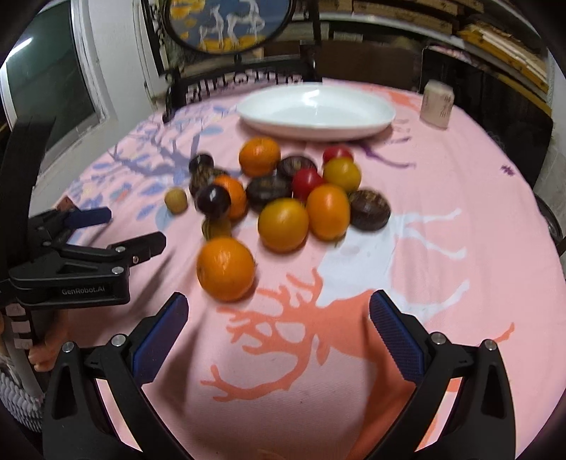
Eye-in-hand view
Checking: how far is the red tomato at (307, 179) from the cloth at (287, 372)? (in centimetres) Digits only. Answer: 14.7
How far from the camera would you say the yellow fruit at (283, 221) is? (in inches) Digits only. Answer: 5.8
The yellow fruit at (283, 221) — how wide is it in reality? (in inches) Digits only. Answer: 1.4
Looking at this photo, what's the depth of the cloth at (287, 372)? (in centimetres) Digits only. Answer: 10.6
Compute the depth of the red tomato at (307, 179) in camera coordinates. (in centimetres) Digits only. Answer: 18.1
